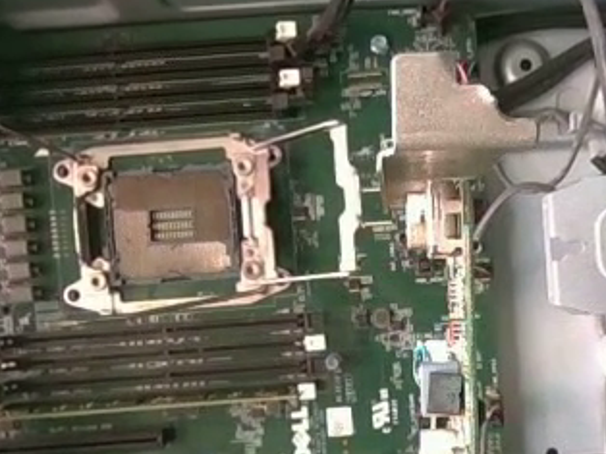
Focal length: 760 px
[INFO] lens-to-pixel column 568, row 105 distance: 36.3 centimetres
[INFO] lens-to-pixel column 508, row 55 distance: 36.4 centimetres
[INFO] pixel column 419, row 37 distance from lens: 35.4 centimetres
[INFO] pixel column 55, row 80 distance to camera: 36.6 centimetres
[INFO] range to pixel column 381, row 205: 34.9 centimetres
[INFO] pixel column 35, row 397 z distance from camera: 35.1 centimetres
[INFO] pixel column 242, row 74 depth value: 35.6 centimetres
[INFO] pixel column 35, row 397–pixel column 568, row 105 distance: 28.2 centimetres
